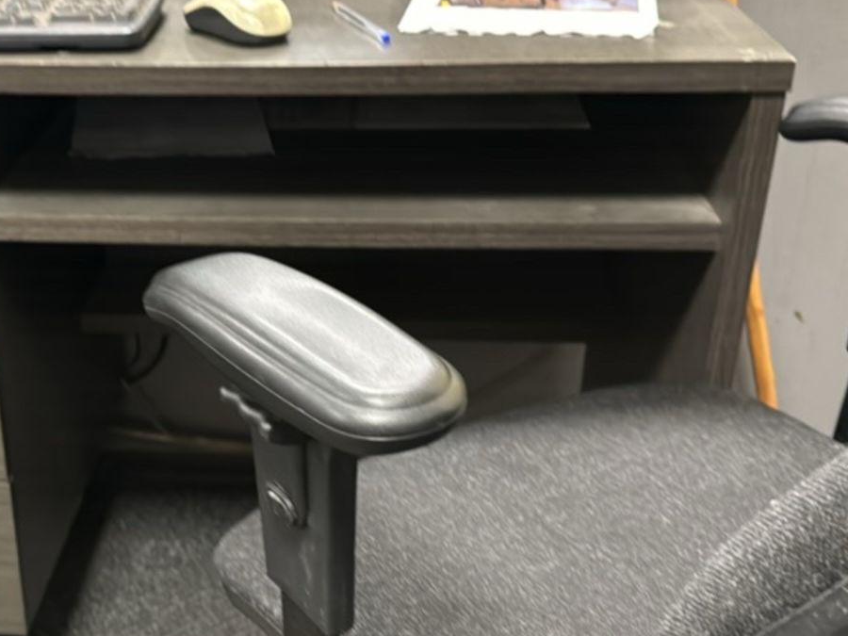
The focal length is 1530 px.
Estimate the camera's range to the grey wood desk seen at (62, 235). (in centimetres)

134.5 centimetres

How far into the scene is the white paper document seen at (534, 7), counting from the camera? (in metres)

1.363 metres

